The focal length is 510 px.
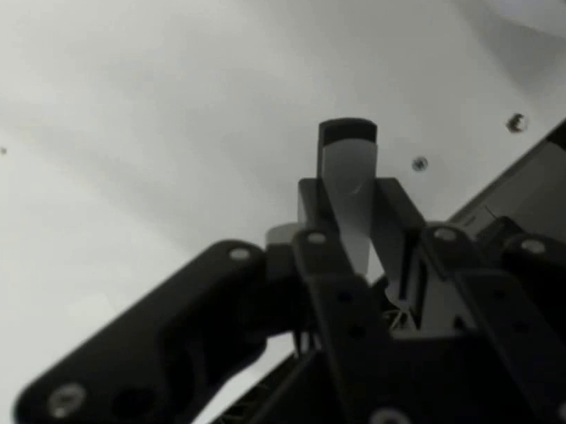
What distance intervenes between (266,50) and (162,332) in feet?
0.50

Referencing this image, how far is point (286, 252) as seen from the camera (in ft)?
0.41

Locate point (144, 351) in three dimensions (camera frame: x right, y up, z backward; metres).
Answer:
(-0.024, -0.024, -0.088)

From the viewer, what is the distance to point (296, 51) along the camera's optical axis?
215 millimetres

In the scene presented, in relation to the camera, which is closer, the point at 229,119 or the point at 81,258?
the point at 229,119

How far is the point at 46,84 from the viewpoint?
21.0cm

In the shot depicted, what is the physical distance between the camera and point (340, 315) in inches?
3.56

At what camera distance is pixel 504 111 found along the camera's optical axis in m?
0.24

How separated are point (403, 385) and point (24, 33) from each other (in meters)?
0.20

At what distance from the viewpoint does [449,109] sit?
0.24 metres

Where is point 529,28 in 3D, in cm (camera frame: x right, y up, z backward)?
(10.7, 8.0, -22.3)

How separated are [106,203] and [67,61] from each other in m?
0.07

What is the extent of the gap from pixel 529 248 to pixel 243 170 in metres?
0.14

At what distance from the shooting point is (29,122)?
0.712 ft

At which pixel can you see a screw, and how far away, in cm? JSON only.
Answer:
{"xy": [518, 121], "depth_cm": 24.5}

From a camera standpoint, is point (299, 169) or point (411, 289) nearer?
point (411, 289)

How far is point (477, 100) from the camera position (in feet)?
0.78

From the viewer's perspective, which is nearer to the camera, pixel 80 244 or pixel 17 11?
pixel 17 11
